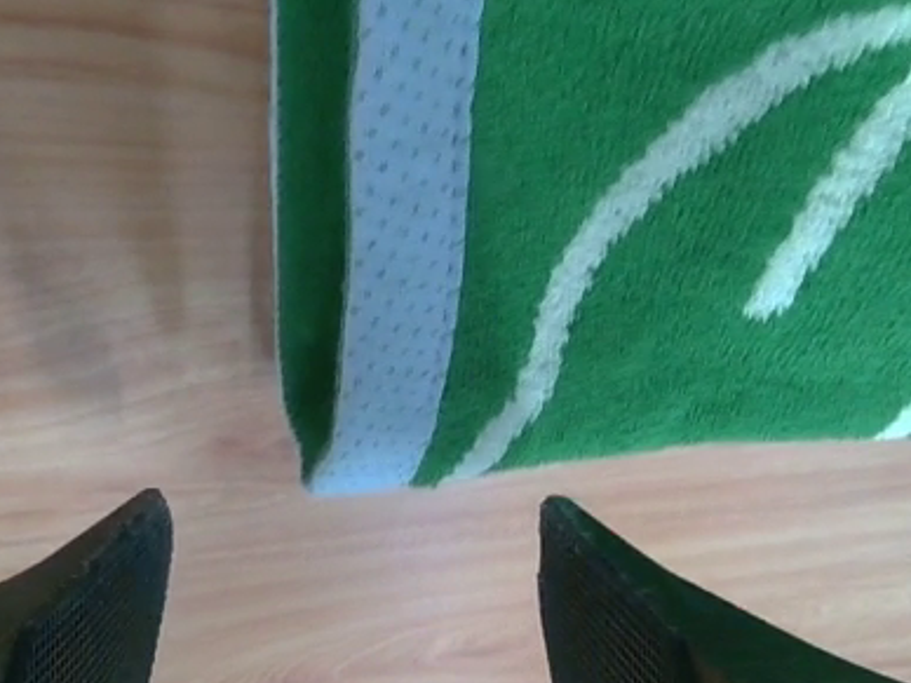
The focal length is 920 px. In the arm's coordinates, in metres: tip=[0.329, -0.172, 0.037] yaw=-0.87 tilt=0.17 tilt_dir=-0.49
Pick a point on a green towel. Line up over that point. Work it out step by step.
Green towel: at (684, 127)
Spot straight below the gripper: (344, 479)
Offset right in the image: about 0.049 m
Offset up in the image: about 0.057 m
Image right, in the arm's axes = (cos(yaw), sin(yaw)) = (cos(-0.87), sin(-0.87)) = (0.645, -0.764)
Image up, in the arm's axes = (-sin(yaw), cos(yaw)) = (0.764, 0.645)
Move = offset right * image right + offset up * image up = 0.049 * (0.645, -0.764) + 0.057 * (0.764, 0.645) = (0.075, -0.001) m
New position = tip + move = (0.329, -0.172) + (0.075, -0.001) = (0.404, -0.173) m
Distance to move = sqrt(0.075^2 + (-0.001)^2) = 0.075 m
Lined up before the move (within 0.02 m)? 0.075 >= 0.02, so no
